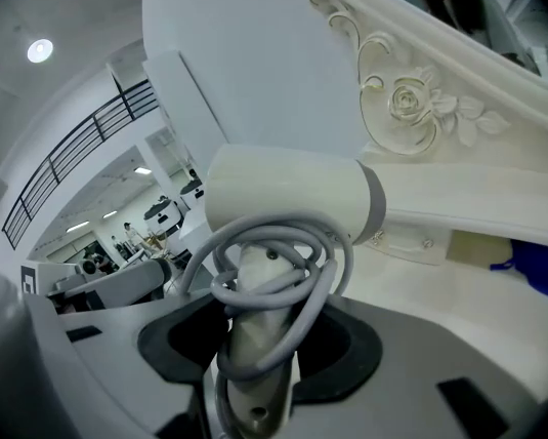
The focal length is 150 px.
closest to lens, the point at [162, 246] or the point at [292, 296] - The point at [292, 296]
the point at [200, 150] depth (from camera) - 832 mm
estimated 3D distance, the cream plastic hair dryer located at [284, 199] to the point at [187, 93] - 1102 mm
